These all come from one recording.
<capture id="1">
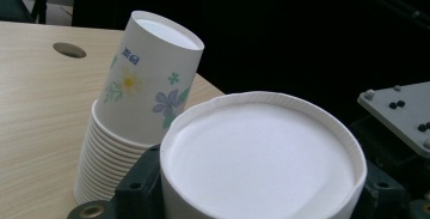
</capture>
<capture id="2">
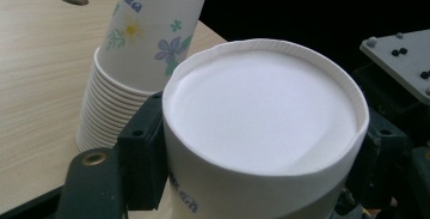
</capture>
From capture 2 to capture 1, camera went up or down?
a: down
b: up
b
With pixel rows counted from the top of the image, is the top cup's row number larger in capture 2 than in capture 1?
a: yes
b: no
b
